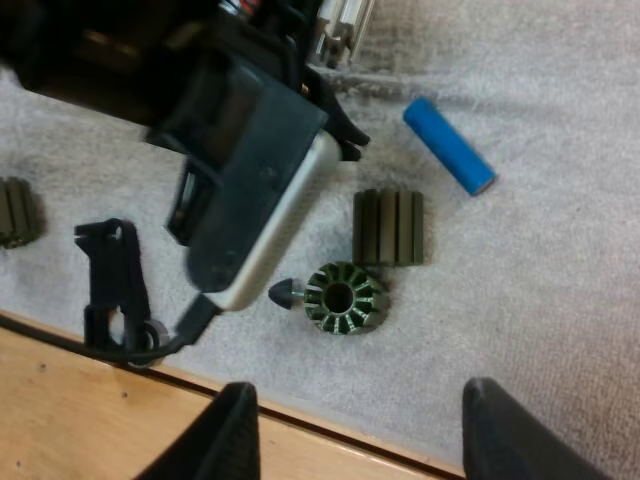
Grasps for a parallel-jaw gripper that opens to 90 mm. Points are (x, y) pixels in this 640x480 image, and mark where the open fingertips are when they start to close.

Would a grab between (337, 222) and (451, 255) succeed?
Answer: Yes

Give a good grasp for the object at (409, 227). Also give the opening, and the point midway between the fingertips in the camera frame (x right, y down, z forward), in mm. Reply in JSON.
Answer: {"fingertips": [[306, 277], [439, 250]], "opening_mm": 81, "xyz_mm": [25, 9, 356]}

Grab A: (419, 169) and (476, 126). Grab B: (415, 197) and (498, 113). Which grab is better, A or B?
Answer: A

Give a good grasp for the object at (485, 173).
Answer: [[421, 170], [475, 125]]

